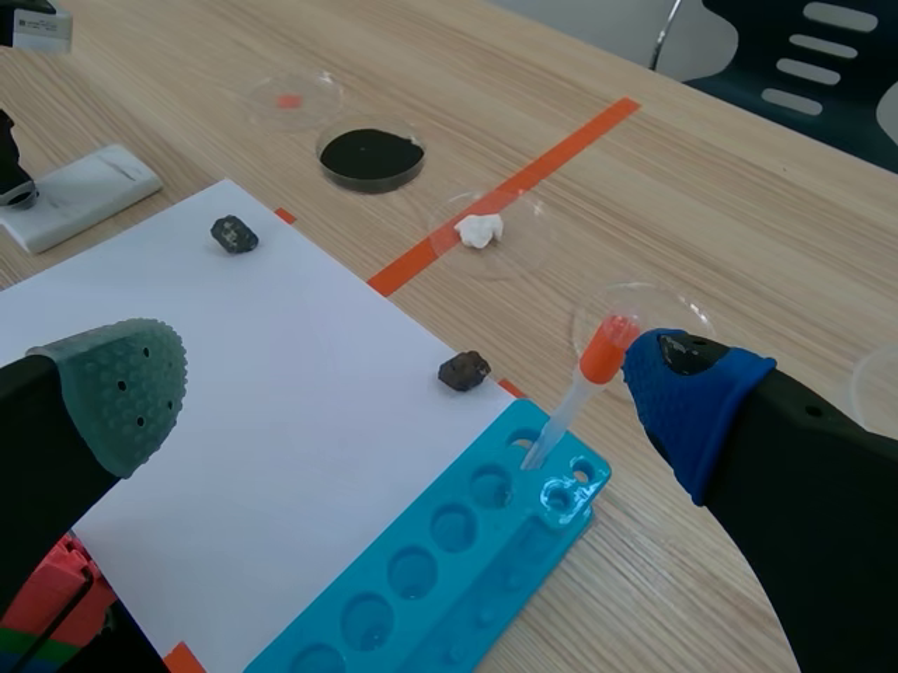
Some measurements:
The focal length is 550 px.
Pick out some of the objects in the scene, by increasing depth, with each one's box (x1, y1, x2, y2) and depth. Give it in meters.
1. blue plastic tube rack: [246, 401, 610, 673], 0.233 m
2. dark rock: [438, 351, 491, 391], 0.309 m
3. white paper sheet: [0, 182, 511, 673], 0.310 m
4. clear petri dish: [572, 282, 716, 401], 0.364 m
5. dark rock: [210, 216, 258, 254], 0.364 m
6. clear petri dish: [428, 189, 554, 279], 0.393 m
7. petri dish with black powder: [316, 115, 425, 193], 0.444 m
8. small red piece: [276, 94, 303, 109], 0.490 m
9. clear petri dish: [247, 70, 344, 132], 0.491 m
10. dark green chair: [686, 0, 898, 172], 0.862 m

